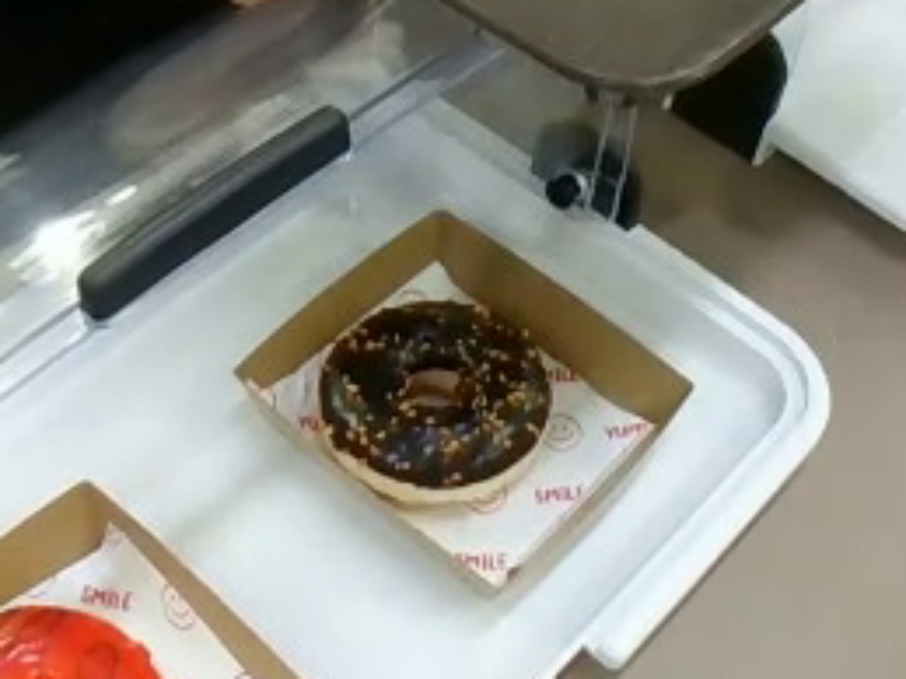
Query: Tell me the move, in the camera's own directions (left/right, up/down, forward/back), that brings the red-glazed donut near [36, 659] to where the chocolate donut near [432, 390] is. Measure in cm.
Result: 13.7cm to the right, 9.6cm up, 8.3cm forward
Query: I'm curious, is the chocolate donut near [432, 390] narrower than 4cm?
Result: no
